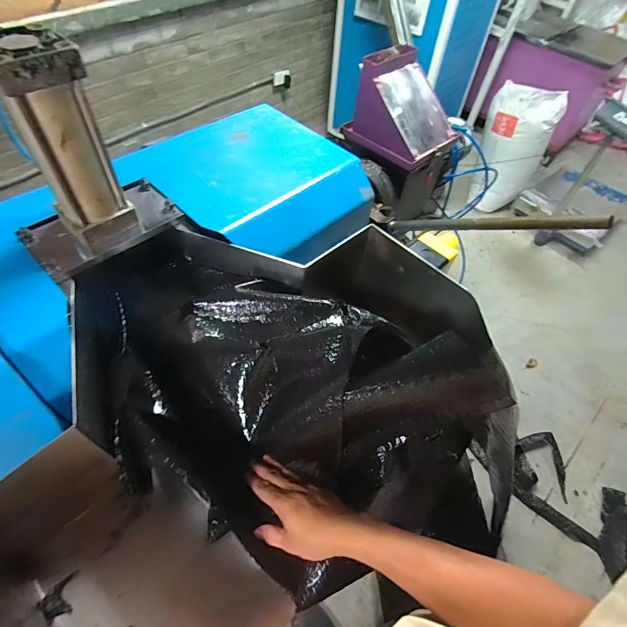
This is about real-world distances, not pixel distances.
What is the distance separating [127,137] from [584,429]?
2582 millimetres

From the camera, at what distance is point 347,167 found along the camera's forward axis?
2.595ft

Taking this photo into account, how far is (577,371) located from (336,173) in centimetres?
174.6

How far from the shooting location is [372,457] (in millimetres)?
598

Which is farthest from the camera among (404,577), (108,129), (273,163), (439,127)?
(108,129)

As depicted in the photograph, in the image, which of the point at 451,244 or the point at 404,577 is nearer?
the point at 404,577

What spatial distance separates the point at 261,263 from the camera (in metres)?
0.689

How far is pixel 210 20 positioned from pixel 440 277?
198.2 centimetres

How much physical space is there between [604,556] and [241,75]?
285.4 centimetres

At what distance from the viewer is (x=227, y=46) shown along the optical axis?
2.032 metres

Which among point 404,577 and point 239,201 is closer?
point 404,577

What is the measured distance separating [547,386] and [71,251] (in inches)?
76.66

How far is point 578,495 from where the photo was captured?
59.92 inches

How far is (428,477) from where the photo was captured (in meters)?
0.671

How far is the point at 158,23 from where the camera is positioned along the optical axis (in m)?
1.730

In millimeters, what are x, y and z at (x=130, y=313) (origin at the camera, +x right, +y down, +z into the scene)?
(-323, -1, 672)

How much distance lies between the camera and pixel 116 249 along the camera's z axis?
0.624 m

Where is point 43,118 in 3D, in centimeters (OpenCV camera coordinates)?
(-32.7, -23.6, 46.1)

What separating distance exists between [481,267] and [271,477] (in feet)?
6.489

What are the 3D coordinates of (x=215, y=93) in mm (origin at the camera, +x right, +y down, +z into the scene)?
(-563, -1262, 2178)

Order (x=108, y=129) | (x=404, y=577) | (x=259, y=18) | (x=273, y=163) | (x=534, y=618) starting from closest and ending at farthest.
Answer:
(x=534, y=618) → (x=404, y=577) → (x=273, y=163) → (x=108, y=129) → (x=259, y=18)

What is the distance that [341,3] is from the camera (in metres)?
2.175
